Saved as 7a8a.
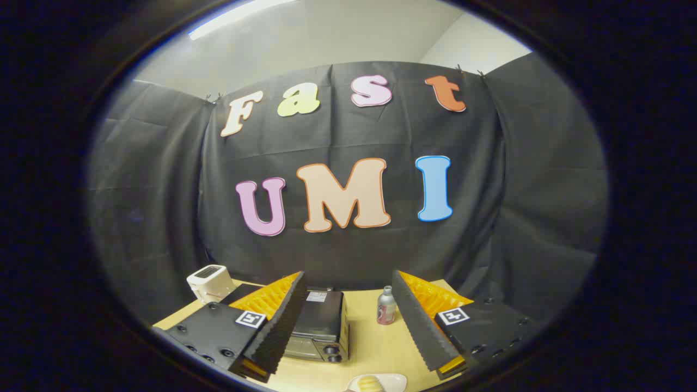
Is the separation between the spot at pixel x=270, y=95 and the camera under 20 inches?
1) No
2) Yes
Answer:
1
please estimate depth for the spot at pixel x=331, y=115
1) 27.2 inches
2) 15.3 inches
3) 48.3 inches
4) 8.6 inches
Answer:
1
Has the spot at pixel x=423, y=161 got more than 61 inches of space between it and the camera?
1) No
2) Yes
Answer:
1
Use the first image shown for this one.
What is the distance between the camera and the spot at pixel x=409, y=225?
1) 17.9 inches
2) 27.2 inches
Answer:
2
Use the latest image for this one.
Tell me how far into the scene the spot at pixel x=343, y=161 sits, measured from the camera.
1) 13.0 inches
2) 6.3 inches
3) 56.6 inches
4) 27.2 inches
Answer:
4
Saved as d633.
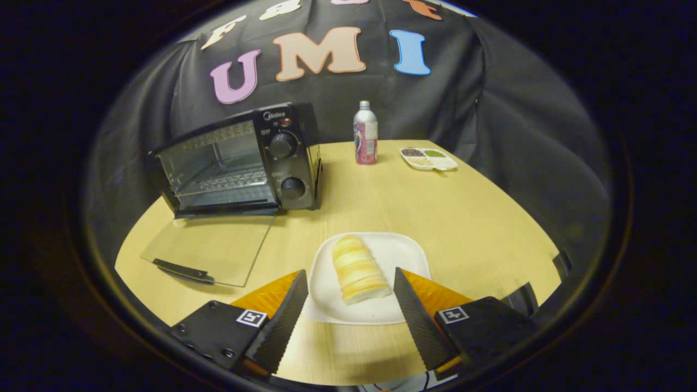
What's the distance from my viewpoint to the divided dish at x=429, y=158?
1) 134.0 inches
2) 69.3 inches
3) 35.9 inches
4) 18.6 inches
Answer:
4
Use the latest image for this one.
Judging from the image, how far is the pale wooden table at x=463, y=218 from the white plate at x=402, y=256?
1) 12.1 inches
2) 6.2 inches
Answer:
2
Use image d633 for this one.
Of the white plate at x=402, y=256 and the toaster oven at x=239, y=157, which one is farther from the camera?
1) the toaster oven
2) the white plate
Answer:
1
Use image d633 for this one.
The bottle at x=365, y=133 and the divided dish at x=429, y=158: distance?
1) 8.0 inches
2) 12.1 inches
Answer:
1
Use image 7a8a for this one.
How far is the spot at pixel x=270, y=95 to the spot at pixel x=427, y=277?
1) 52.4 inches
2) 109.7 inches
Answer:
1
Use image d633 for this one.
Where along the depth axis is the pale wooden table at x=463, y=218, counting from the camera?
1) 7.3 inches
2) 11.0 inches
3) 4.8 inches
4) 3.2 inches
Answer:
2
